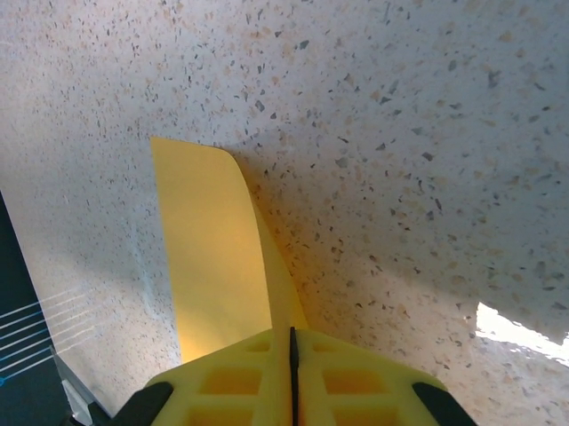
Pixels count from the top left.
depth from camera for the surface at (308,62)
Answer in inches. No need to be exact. Around 4 inches.
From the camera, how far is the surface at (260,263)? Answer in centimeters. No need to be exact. It's roughly 15 centimeters from the lens.
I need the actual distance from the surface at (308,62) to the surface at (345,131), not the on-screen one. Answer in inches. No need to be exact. Around 1 inch.
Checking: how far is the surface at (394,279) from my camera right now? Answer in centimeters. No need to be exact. Looks like 11 centimeters.
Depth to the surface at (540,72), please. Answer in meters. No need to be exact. 0.07 meters or so.
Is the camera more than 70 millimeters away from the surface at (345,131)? yes
